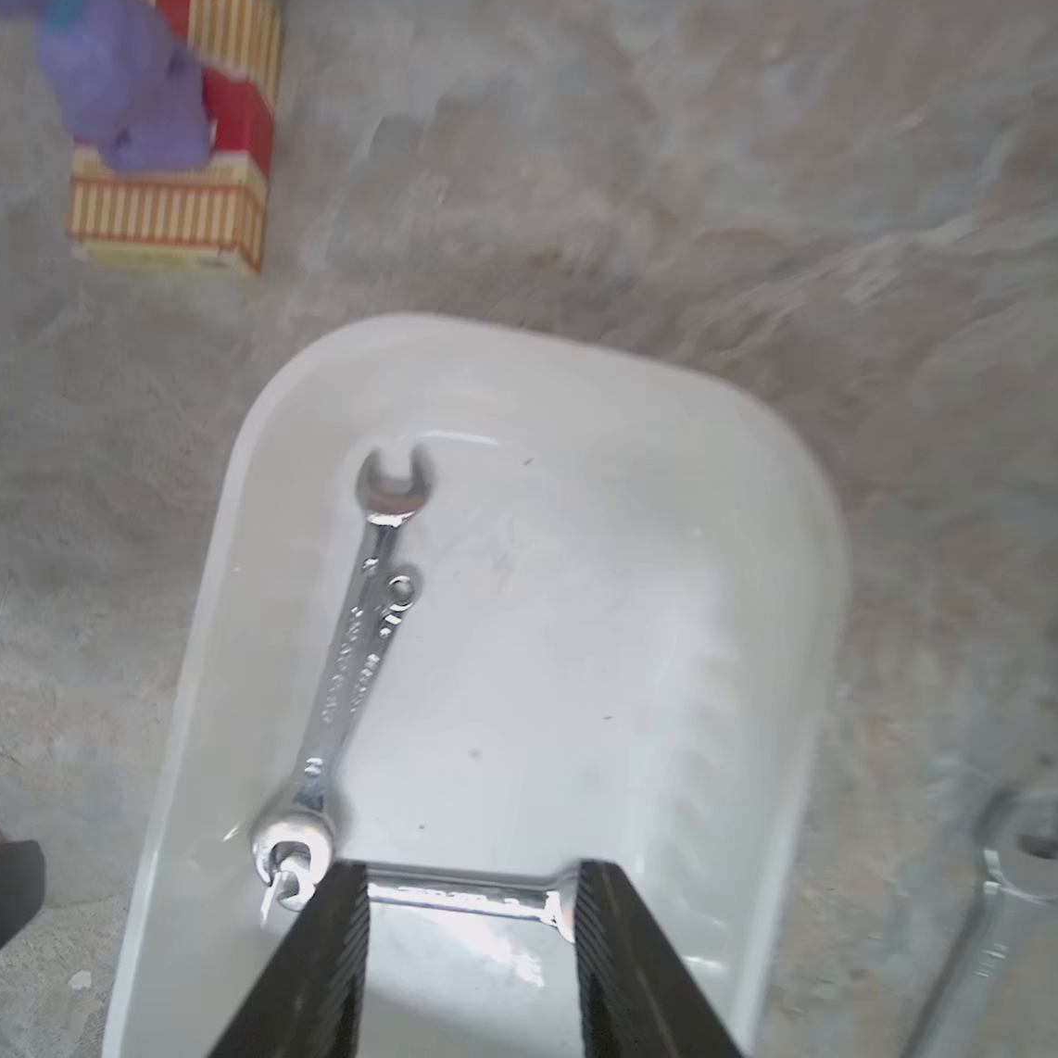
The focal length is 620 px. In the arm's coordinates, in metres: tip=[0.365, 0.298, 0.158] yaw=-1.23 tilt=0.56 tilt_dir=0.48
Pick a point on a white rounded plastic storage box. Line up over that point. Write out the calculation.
White rounded plastic storage box: at (593, 712)
Where the gripper would land: (514, 704)
Gap right in the image ≈ 0.029 m
Gap up in the image ≈ -0.002 m
Image right, in the arm's axes = (cos(yaw), sin(yaw)) = (cos(-1.23), sin(-1.23)) = (0.334, -0.942)
Image up, in the arm's axes = (-sin(yaw), cos(yaw)) = (0.942, 0.334)
Move = gap right · image right + gap up · image up = 0.029 · (0.334, -0.942) + (-0.002) · (0.942, 0.334) = (0.008, -0.028) m
Goal = tip + move = (0.365, 0.298) + (0.008, -0.028) = (0.373, 0.270) m
Distance to move = √(0.008² + (-0.028)²) = 0.029 m
Lined up before the move (within 0.02 m)? 0.029 ≥ 0.02, so no
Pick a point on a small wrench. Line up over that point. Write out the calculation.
Small wrench: at (296, 824)
Where the gripper would land: (514, 704)
Gap right in the image ≈ -0.080 m
Gap up in the image ≈ -0.041 m
Image right, in the arm's axes = (cos(yaw), sin(yaw)) = (cos(-1.23), sin(-1.23)) = (0.334, -0.942)
Image up, in the arm's axes = (-sin(yaw), cos(yaw)) = (0.942, 0.334)
Move = gap right · image right + gap up · image up = -0.080 · (0.334, -0.942) + (-0.041) · (0.942, 0.334) = (-0.065, 0.062) m
Goal = tip + move = (0.365, 0.298) + (-0.065, 0.062) = (0.300, 0.360) m
Distance to move = √((-0.065)² + 0.062²) = 0.090 m
Lined up before the move (within 0.02 m)? 0.090 ≥ 0.02, so no
